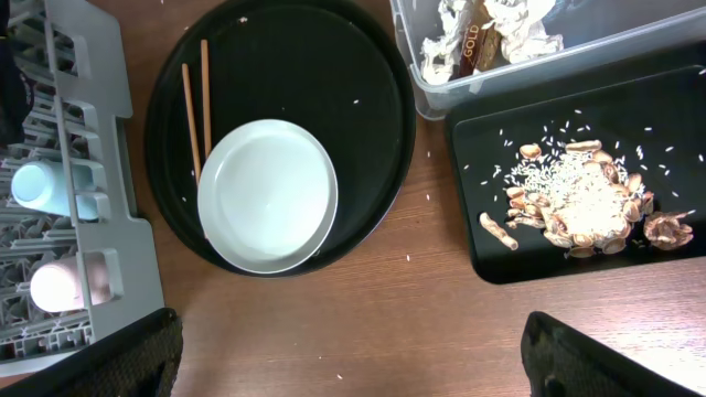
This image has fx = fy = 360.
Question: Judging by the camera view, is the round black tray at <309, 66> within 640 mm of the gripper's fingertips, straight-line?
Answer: yes

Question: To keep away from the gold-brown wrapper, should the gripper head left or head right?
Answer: left

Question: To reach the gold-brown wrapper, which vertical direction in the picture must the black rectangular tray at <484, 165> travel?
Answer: up

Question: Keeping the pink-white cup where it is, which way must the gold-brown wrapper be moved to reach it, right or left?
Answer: left

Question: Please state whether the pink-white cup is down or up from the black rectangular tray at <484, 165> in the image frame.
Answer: down

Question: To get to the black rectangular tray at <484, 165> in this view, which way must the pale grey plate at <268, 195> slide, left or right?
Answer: right

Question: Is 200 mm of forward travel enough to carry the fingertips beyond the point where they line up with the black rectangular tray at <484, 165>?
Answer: no

